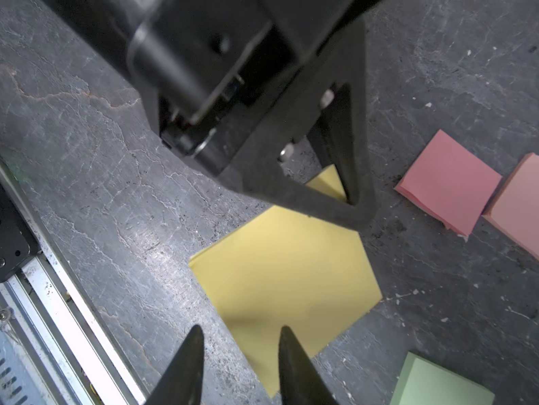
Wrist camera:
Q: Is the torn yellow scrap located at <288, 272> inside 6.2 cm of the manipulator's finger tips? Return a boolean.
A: true
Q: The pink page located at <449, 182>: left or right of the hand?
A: right
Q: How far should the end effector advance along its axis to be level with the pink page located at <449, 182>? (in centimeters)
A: 16.0 cm
